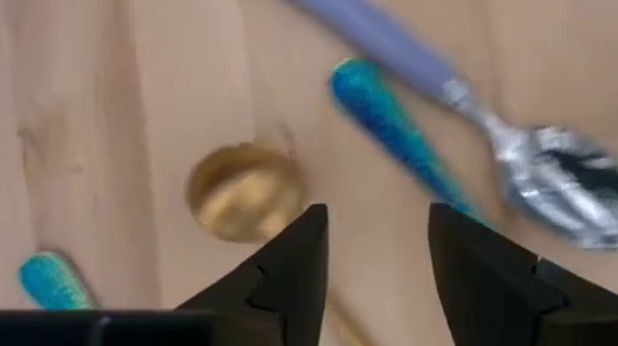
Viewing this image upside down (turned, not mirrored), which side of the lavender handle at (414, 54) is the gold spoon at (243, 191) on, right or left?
right
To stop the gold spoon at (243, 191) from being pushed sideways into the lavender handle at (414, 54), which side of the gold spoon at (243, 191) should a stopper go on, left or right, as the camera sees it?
right
